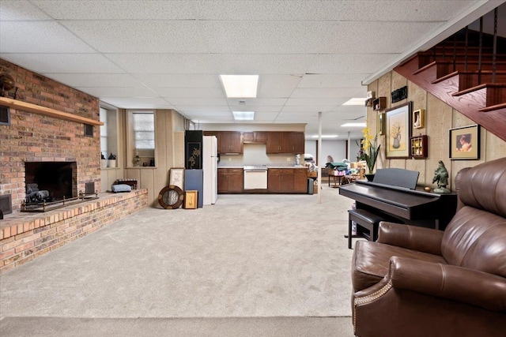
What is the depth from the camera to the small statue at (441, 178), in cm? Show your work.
Edges: (440, 160), (441, 192)
True size across the line of sight ≈ 29.1 cm
Apparent size = √((441 - 440)² + (192 - 160)²) = 32 px
Focal length ≈ 260 px
Distance from the camera = focal length · true size / apparent size = 260 · 29.1 / 32 = 236.4 cm
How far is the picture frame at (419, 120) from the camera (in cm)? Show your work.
Edges: (418, 109), (418, 128)
True size across the line of sight ≈ 20.8 cm
Apparent size = 128 - 109 = 19 px
Distance from the camera = focal length · true size / apparent size = 260 · 20.8 / 19 = 284.6 cm
